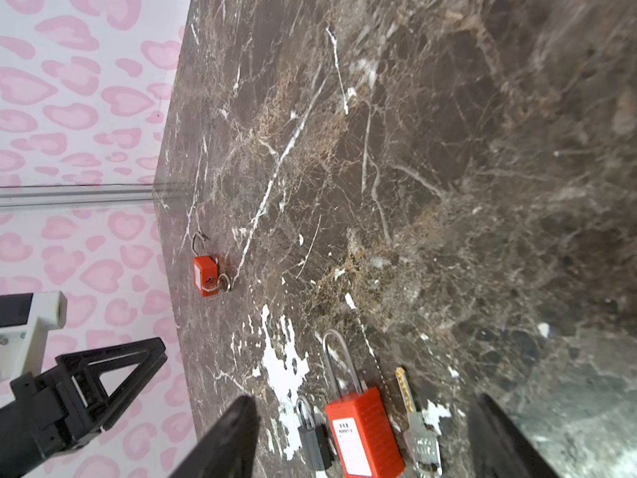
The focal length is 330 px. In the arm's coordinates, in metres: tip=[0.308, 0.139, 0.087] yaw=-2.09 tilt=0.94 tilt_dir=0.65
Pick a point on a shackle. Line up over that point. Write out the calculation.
Shackle: at (338, 335)
Where the gripper would land: (498, 332)
Offset right in the image: about -0.101 m
Offset up in the image: about -0.035 m
Image right, in the arm's axes = (cos(yaw), sin(yaw)) = (cos(-2.09), sin(-2.09)) = (-0.496, -0.868)
Image up, in the arm's axes = (-sin(yaw), cos(yaw)) = (0.868, -0.496)
Move = offset right * image right + offset up * image up = -0.101 * (-0.496, -0.868) + (-0.035) * (0.868, -0.496) = (0.020, 0.105) m
New position = tip + move = (0.308, 0.139) + (0.020, 0.105) = (0.328, 0.244) m
Distance to move = sqrt(0.020^2 + 0.105^2) = 0.107 m
Lined up to begin with (within 0.02 m)? 0.107 >= 0.02, so no
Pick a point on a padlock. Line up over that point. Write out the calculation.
Padlock: at (367, 446)
Where the gripper would land: (498, 332)
Offset right in the image: about -0.062 m
Offset up in the image: about -0.081 m
Image right, in the arm's axes = (cos(yaw), sin(yaw)) = (cos(-2.09), sin(-2.09)) = (-0.496, -0.868)
Image up, in the arm's axes = (-sin(yaw), cos(yaw)) = (0.868, -0.496)
Move = offset right * image right + offset up * image up = -0.062 * (-0.496, -0.868) + (-0.081) * (0.868, -0.496) = (-0.040, 0.094) m
New position = tip + move = (0.308, 0.139) + (-0.040, 0.094) = (0.268, 0.233) m
Distance to move = sqrt((-0.040)^2 + 0.094^2) = 0.102 m
Lined up to begin with (within 0.02 m)? 0.102 >= 0.02, so no
